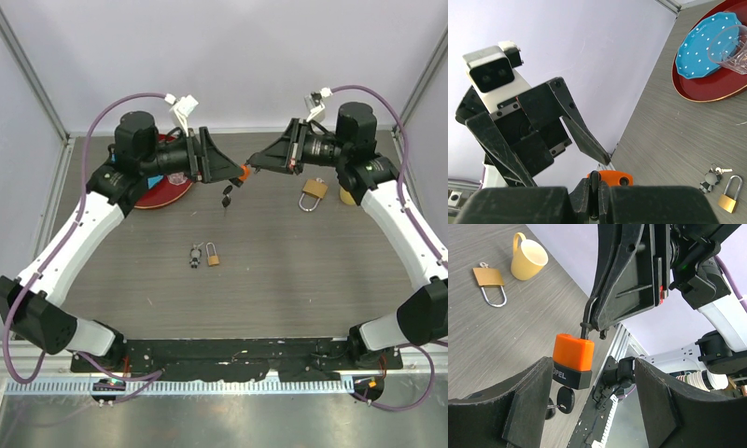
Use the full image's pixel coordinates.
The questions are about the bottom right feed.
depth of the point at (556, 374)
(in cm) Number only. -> 15.9
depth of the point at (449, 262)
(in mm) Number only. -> 441
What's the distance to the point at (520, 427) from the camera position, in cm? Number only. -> 8.1
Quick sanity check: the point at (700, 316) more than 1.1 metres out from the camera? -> Nope.
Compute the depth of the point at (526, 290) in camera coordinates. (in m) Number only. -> 0.569
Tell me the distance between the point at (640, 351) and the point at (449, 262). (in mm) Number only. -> 790
